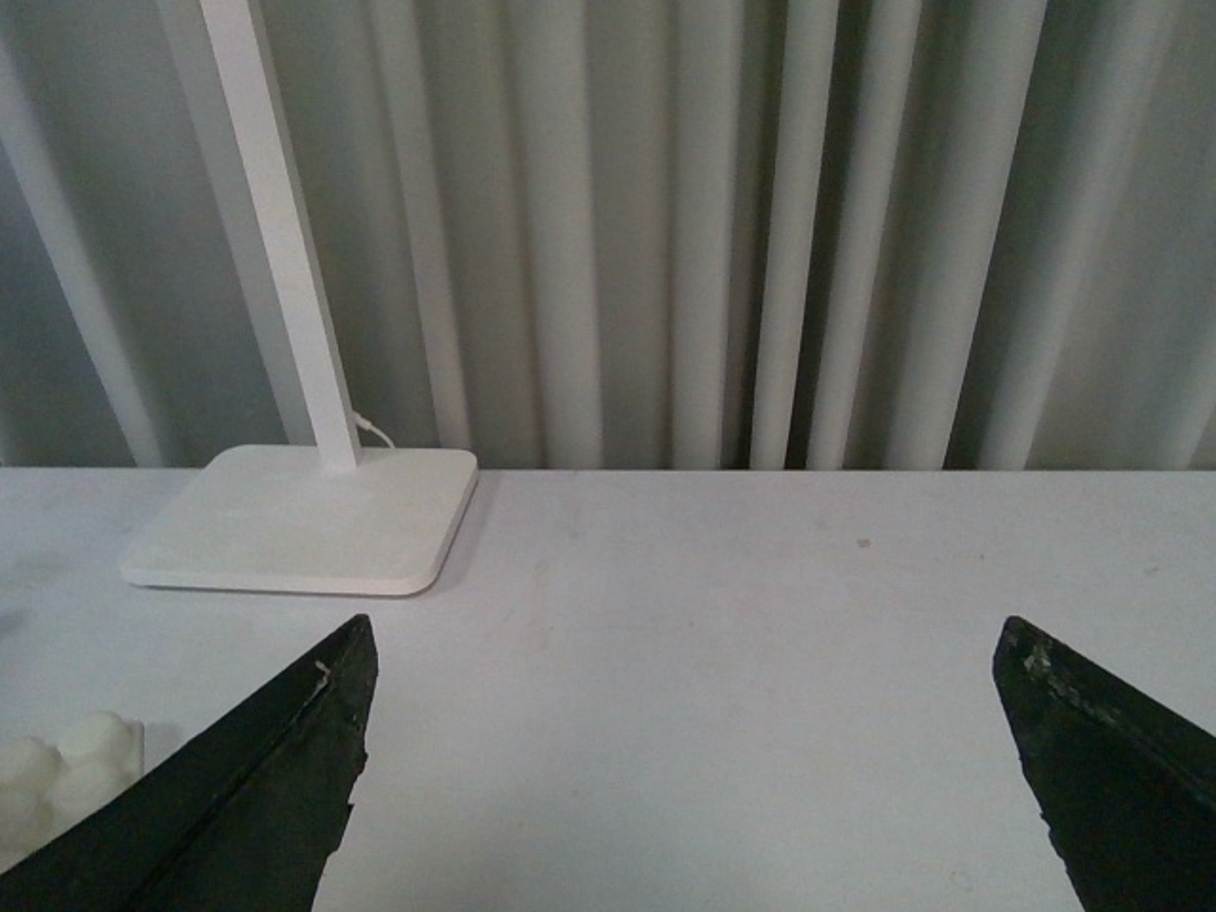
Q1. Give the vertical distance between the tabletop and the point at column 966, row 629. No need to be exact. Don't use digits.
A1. Zero millimetres

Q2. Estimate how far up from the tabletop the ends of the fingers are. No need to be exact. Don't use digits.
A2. Two hundred twenty-five millimetres

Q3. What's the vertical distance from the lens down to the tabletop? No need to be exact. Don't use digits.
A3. Two hundred ninety-four millimetres

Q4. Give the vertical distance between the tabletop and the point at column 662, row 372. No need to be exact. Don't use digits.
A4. Sixty-five millimetres

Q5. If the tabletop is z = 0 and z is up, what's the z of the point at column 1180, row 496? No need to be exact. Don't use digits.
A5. Zero millimetres

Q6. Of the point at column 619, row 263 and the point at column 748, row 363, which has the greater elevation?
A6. The point at column 619, row 263

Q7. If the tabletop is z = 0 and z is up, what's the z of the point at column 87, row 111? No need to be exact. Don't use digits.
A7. Two hundred fifty-seven millimetres

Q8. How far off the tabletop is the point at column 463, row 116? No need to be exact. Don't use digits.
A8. Two hundred forty-nine millimetres

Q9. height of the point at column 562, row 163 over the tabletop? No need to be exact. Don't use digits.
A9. Two hundred twenty millimetres

